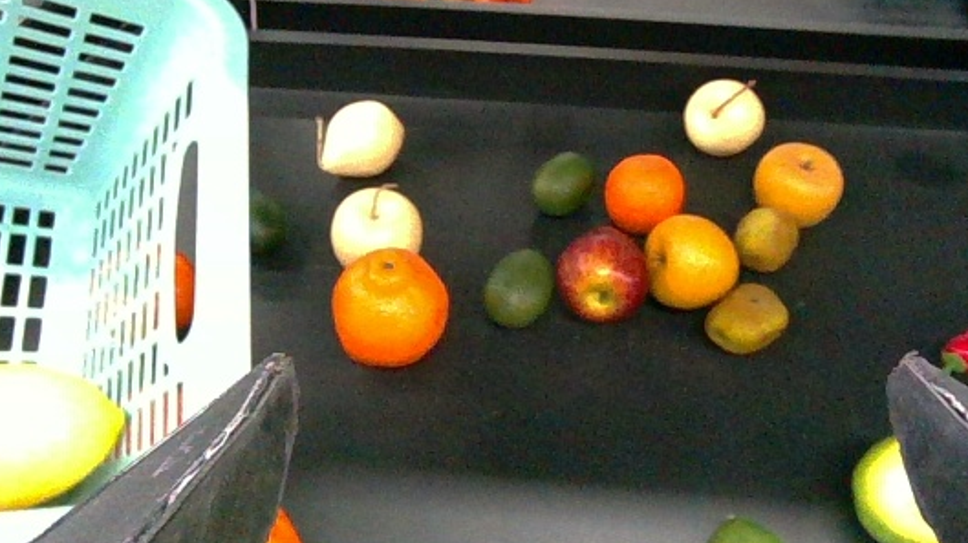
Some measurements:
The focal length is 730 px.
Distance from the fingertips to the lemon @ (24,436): 0.36 m.
